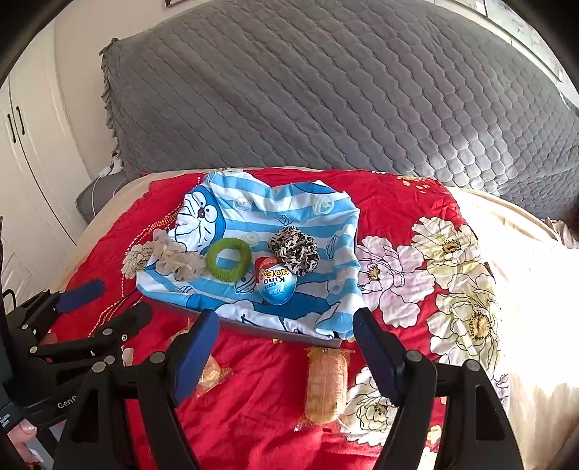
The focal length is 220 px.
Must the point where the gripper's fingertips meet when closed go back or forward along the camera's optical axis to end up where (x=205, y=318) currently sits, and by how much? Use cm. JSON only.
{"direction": "back", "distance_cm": 3.4}

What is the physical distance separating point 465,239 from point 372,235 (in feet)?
0.616

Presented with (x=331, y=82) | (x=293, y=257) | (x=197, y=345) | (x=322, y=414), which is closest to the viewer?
(x=197, y=345)

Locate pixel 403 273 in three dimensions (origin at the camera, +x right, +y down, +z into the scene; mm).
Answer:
(168, 36, 297)

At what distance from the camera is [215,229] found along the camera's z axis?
0.370 metres

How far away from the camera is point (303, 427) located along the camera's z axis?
180 mm

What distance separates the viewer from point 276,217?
368 millimetres

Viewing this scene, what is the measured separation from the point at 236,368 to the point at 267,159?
1.776ft

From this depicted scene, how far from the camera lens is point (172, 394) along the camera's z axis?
0.054 metres

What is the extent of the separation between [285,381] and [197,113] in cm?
65.8

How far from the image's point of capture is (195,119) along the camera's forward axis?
1.678 feet

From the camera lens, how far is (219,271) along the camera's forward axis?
31.1cm

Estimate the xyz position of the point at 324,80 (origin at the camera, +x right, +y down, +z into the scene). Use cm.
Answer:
(8.1, -41.2, 41.4)

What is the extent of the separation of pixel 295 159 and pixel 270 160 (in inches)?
2.80

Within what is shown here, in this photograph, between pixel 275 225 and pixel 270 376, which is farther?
pixel 275 225

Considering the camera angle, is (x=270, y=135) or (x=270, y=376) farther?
(x=270, y=135)

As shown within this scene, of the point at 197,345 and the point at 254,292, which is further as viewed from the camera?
the point at 254,292

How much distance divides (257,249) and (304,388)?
0.703 feet

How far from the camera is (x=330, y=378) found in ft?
0.662

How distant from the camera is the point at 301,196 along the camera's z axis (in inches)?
13.75

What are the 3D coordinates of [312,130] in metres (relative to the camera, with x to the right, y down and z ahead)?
(0.057, -0.311, 0.513)

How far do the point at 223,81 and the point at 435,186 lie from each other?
0.592 meters

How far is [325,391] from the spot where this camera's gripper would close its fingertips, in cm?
13.2

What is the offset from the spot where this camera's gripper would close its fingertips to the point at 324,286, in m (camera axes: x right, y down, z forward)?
(0.044, 0.012, 0.157)

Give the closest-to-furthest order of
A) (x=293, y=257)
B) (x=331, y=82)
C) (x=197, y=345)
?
(x=197, y=345) < (x=293, y=257) < (x=331, y=82)

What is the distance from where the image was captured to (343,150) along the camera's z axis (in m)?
0.538

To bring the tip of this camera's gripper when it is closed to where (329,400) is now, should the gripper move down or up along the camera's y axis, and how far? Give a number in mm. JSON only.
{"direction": "down", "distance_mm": 118}
